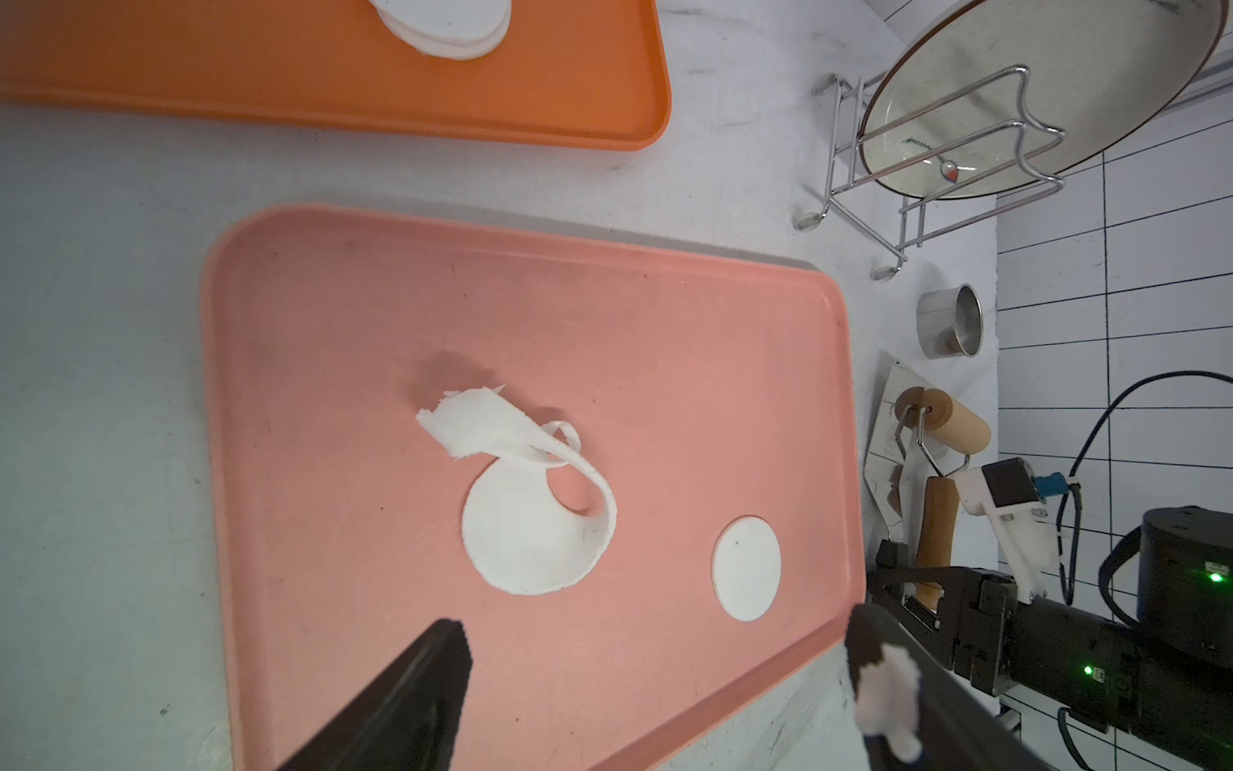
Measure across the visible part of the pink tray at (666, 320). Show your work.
True size ≈ 39.9 cm
Edge pixels: (213, 488), (857, 488)
Apparent size = 857 − 213 = 644 px
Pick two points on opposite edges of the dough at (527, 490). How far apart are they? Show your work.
True size ≈ 9.8 cm
Edge pixels: (490, 390), (563, 587)
Apparent size = √((563 − 490)² + (587 − 390)²) = 210 px
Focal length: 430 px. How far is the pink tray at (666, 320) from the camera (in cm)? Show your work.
Distance from the camera = focal length × true size ÷ apparent size = 430 × 39.9 ÷ 644 = 26.6 cm
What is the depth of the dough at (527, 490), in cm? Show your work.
Distance from the camera = focal length × true size ÷ apparent size = 430 × 9.8 ÷ 210 = 20.1 cm
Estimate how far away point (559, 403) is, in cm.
22.9
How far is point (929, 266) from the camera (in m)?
0.49
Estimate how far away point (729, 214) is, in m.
0.31
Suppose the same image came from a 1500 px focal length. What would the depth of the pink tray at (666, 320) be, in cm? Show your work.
Distance from the camera = focal length × true size ÷ apparent size = 1500 × 39.9 ÷ 644 = 92.9 cm
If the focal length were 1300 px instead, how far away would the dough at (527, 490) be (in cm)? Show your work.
Distance from the camera = focal length × true size ÷ apparent size = 1300 × 9.8 ÷ 210 = 60.7 cm
